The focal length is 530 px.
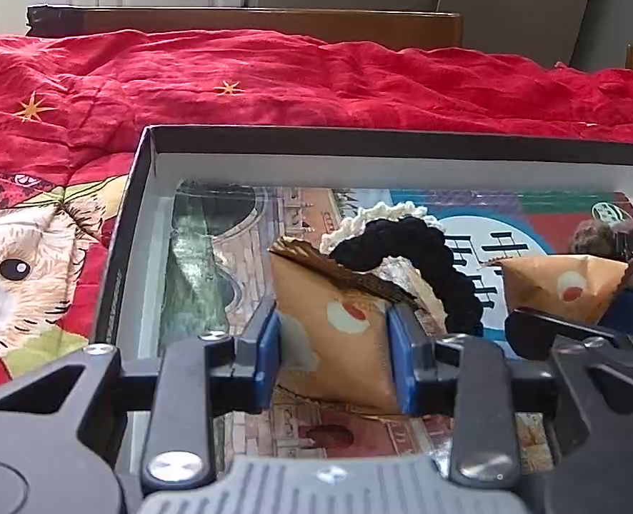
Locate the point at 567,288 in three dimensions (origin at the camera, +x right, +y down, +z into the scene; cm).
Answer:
(9.1, 1.3, 17.9)

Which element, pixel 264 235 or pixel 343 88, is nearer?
pixel 264 235

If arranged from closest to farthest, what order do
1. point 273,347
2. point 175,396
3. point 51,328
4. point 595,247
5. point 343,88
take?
1. point 175,396
2. point 273,347
3. point 51,328
4. point 595,247
5. point 343,88

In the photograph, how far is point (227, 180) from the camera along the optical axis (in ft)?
0.83

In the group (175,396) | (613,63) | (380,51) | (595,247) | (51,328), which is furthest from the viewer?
(613,63)

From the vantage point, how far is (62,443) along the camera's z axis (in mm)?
65

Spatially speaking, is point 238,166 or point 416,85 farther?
point 416,85

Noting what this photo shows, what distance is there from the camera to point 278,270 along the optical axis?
145 mm

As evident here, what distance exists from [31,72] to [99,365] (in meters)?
0.31

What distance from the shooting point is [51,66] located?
1.115 feet

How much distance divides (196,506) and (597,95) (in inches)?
18.93

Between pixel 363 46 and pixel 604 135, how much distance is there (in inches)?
8.35

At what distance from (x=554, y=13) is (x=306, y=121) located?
1265 mm

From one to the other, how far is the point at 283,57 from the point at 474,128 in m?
0.15

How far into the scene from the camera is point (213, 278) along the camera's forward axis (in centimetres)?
21.3

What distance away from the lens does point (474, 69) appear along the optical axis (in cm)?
42.0

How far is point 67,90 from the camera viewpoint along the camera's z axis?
0.32m

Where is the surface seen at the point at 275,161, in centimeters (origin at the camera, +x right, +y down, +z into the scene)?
(-2.0, -4.6, 25.2)

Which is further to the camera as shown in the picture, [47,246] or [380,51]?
[380,51]

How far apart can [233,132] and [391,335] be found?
14.6 cm

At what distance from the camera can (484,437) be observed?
70 millimetres

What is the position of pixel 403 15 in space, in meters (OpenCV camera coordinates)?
(0.089, -0.247, 0.502)

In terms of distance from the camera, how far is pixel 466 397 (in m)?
0.08
